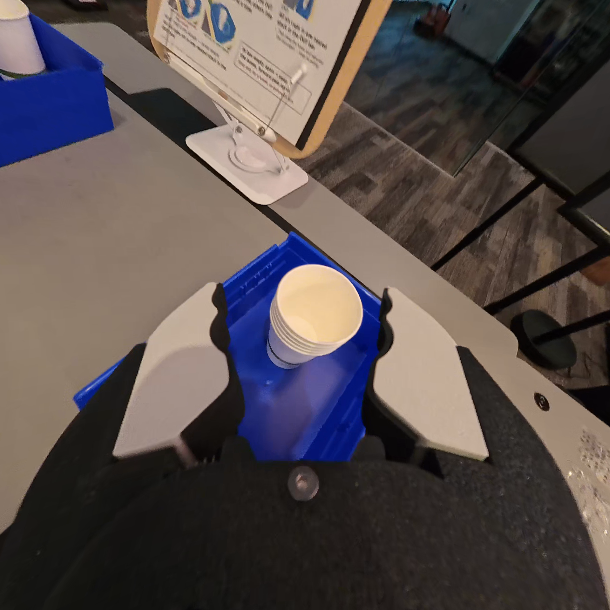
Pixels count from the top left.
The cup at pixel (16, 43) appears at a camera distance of 39.4cm.
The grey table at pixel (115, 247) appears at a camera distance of 37.5cm.
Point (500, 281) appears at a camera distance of 179.7cm.
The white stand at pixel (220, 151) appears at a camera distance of 52.9cm.
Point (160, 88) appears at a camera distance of 57.6cm.
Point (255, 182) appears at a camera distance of 51.7cm.
